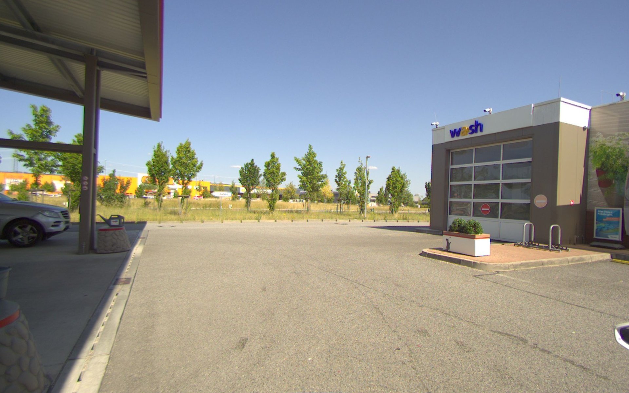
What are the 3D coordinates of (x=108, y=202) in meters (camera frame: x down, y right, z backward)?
(0.34, -18.68, -28.92)

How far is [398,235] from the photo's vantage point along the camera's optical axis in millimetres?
11958

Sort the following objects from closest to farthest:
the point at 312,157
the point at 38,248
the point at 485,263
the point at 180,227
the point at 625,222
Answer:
the point at 485,263 → the point at 38,248 → the point at 625,222 → the point at 180,227 → the point at 312,157

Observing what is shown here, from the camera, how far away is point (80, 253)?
25.2ft

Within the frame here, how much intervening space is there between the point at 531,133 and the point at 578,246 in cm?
364

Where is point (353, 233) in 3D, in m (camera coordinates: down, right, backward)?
(1.29, 1.45, -12.77)

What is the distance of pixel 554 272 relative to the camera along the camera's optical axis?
6.54 m

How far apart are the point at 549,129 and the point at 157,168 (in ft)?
87.0

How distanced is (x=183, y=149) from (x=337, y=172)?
16451mm

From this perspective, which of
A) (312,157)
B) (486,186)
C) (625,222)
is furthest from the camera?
(312,157)

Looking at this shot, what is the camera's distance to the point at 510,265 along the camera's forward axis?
268 inches

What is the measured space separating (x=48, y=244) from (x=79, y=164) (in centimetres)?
291

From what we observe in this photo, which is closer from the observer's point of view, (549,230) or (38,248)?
(38,248)

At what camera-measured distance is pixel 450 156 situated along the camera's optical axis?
15079mm

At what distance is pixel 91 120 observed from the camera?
27.7ft

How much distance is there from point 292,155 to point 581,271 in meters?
25.6

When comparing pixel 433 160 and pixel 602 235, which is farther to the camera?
pixel 433 160

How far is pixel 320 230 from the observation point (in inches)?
551

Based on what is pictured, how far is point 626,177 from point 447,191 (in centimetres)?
586

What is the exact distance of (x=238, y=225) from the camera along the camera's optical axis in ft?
52.3

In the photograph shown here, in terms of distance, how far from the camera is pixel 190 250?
27.6 ft

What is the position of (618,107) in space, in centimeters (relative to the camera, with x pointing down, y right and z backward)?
(-271, 933, -998)
